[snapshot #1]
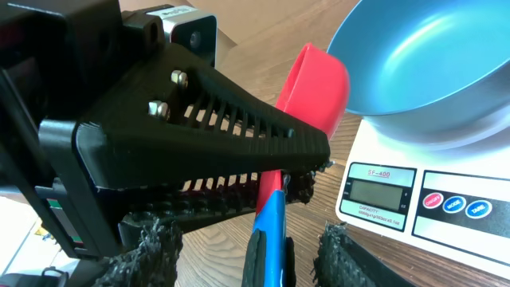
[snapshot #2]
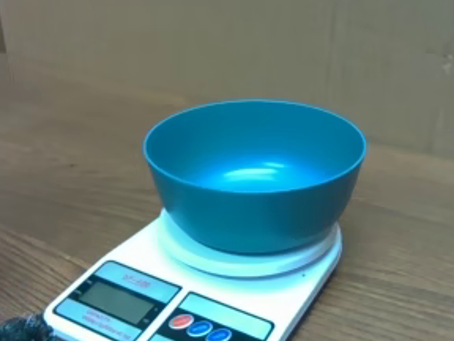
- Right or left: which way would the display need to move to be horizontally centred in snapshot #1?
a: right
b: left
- b
